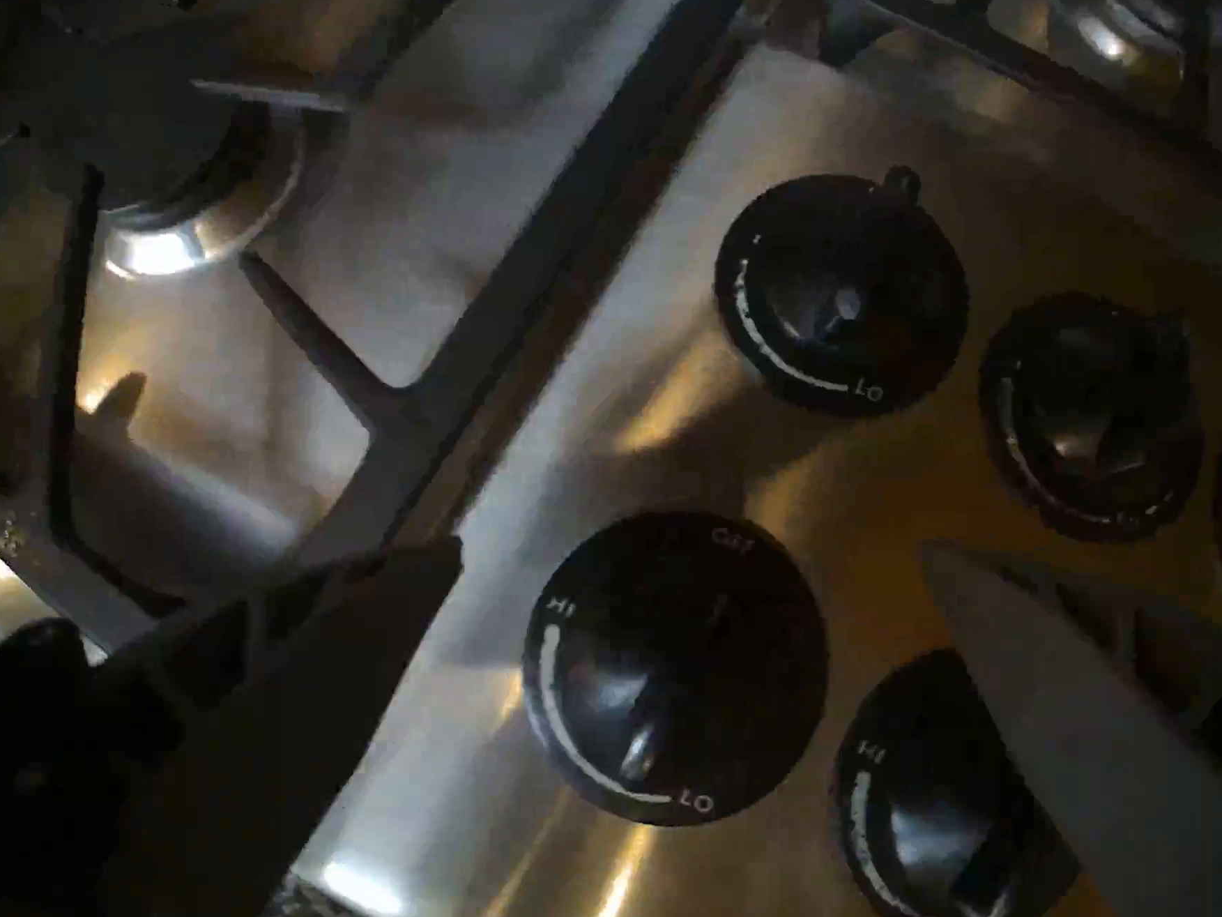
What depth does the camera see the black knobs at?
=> Somewhere near 13.8cm.
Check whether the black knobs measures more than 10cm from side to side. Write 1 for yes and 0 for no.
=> 0
